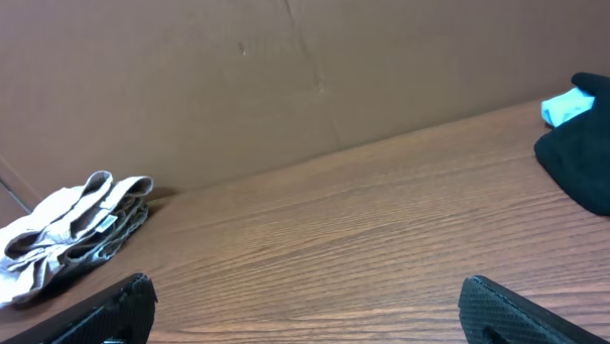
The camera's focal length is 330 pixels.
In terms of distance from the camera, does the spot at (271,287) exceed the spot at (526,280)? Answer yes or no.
Yes

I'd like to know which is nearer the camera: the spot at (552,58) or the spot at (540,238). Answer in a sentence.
Depth-wise, of the spot at (552,58) and the spot at (540,238), the nearer is the spot at (540,238).

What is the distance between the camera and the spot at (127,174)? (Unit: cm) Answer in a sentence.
The spot at (127,174) sits 75.6 cm from the camera.

